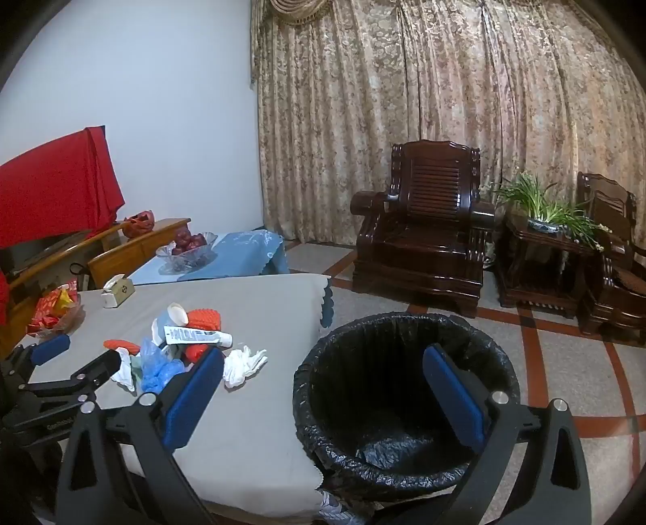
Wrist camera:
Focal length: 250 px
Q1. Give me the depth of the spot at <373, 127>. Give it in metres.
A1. Seen from the camera, the spot at <373, 127> lies at a depth of 1.869 m.

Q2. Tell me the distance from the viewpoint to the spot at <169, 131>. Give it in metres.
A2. In camera coordinates, the spot at <169, 131> has a depth of 1.565 m.

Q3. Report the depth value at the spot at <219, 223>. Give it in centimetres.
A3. The z-distance from the camera to the spot at <219, 223> is 230.3 cm.

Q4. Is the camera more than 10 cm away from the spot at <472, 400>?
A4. no

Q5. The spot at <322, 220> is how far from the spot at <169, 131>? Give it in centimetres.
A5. The spot at <169, 131> and the spot at <322, 220> sit about 176.7 cm from each other.

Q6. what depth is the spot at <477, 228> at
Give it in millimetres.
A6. The range from the camera to the spot at <477, 228> is 1086 mm.

